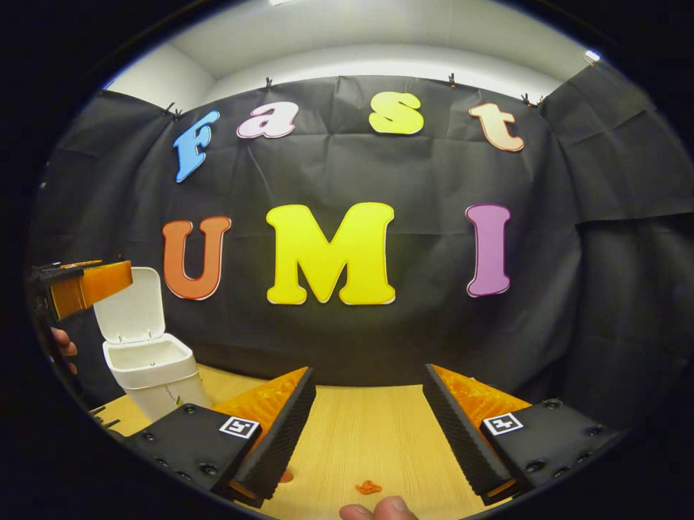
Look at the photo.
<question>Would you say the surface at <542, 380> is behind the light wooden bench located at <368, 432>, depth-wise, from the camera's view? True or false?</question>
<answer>True</answer>
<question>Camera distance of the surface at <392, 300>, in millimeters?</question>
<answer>Depth: 603mm.</answer>
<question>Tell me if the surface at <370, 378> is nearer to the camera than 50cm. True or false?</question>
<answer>False</answer>
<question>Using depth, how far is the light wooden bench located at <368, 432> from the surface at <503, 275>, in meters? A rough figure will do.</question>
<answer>I get 0.64m.</answer>
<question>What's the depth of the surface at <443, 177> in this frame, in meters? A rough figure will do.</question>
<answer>0.63m from the camera.</answer>
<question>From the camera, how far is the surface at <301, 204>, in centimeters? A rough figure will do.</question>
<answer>64cm from the camera.</answer>
